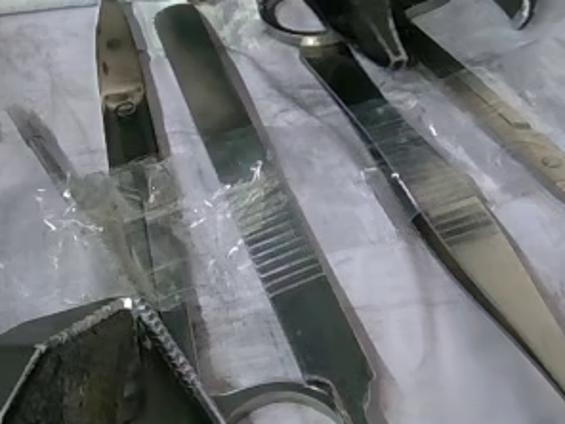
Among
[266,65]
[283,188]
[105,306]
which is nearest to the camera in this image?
[105,306]

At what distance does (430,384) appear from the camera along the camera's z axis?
0.10 m

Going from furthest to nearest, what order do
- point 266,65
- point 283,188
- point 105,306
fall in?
point 266,65 → point 283,188 → point 105,306

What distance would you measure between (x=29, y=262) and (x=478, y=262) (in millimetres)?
72

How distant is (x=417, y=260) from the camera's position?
0.383 feet

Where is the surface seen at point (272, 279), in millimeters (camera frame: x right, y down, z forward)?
(-2, 11, 117)

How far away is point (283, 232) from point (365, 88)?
0.04 meters

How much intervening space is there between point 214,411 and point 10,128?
3.07 inches

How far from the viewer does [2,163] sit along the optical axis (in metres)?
0.14

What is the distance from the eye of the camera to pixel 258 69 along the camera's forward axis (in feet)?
0.51

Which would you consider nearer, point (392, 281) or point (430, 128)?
point (392, 281)

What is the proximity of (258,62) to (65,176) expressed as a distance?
0.05 meters

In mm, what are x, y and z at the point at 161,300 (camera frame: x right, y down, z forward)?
(-18, 14, 115)

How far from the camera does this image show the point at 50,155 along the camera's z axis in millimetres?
143

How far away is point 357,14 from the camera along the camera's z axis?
0.15 metres

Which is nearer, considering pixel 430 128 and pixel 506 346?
pixel 506 346

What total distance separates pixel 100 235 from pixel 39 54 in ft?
0.20

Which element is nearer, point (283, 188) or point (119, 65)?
point (283, 188)

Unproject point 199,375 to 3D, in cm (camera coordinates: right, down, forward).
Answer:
(-1.2, 2.3, 10.6)

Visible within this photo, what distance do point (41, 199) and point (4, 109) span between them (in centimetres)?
3.0

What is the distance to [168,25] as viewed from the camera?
6.57 inches

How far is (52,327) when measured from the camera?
8.7cm

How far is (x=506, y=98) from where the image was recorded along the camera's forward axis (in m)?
0.14
